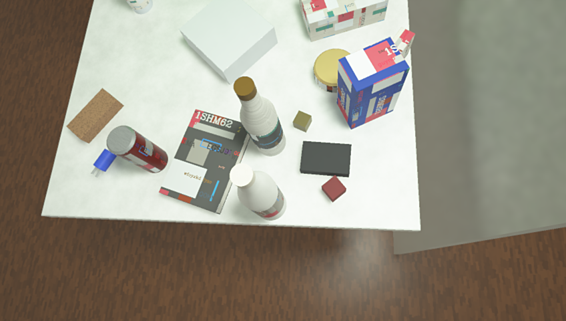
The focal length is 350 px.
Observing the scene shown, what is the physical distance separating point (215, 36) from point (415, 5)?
707 millimetres

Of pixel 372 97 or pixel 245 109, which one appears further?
pixel 372 97

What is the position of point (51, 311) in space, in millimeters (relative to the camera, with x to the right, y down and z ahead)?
(-1021, 663, 1539)

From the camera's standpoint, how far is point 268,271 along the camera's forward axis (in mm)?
1465

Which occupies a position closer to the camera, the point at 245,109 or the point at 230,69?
the point at 245,109

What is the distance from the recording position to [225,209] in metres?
0.673

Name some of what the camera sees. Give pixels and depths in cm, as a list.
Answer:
- bottle (258, 192): 49.2 cm
- box (95, 116): 73.8 cm
- cube (334, 188): 62.5 cm

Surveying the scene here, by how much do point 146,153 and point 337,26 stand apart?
457mm

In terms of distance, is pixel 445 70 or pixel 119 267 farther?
pixel 119 267

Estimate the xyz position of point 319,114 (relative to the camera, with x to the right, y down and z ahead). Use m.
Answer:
(0.073, -0.093, 0.704)

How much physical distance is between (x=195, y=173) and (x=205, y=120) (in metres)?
0.112

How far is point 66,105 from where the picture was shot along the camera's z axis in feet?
6.039

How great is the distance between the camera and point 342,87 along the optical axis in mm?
610

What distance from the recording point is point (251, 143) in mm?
705

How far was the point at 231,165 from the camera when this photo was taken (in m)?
0.671

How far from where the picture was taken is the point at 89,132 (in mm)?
737

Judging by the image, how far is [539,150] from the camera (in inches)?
16.80

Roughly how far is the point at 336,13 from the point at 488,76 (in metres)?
0.304
